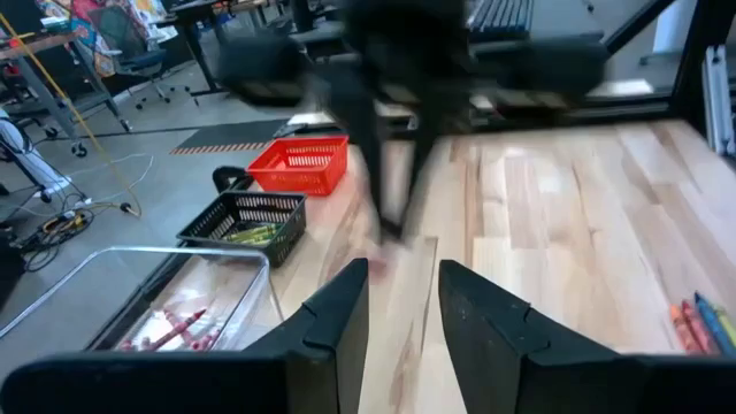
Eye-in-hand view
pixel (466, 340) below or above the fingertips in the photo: below
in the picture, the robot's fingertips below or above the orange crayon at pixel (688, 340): above
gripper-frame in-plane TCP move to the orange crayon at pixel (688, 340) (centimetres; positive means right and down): [+25.4, +15.2]
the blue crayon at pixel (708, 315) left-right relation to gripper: right
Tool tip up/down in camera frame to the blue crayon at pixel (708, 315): down
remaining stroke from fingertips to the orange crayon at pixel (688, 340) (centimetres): 15.7
